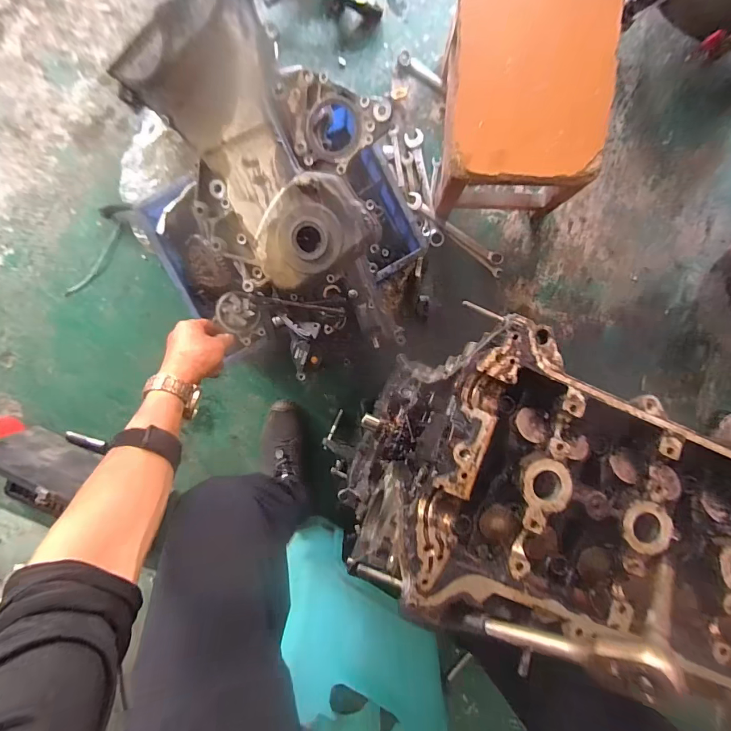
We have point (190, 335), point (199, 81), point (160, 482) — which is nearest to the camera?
point (160, 482)

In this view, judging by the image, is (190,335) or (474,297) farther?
(474,297)

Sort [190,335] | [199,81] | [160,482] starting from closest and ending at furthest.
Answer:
1. [160,482]
2. [190,335]
3. [199,81]

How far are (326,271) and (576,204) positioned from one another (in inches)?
22.30

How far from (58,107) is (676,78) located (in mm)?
1176

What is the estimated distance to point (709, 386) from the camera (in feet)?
2.763

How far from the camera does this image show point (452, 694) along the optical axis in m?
0.889

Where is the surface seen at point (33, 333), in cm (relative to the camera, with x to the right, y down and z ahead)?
(-69.4, -6.7, 83.7)

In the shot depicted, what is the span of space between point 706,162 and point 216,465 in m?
1.155

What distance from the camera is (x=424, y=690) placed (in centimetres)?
63.6

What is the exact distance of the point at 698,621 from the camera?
324 millimetres

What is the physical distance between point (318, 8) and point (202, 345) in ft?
2.365

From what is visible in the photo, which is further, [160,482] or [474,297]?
[474,297]

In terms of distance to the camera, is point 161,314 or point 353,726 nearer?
point 353,726

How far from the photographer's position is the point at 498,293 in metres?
0.831

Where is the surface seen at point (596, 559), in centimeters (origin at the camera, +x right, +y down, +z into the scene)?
(18.9, 15.9, 32.8)

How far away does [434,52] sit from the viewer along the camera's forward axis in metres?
0.772

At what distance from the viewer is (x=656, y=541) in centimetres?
31.6

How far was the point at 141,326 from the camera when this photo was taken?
32.13 inches

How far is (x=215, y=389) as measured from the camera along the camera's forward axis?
0.835 metres

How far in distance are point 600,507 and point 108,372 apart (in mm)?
889

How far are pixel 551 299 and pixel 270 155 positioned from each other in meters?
0.606

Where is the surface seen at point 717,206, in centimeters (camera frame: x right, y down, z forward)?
(69.1, -31.3, 78.8)
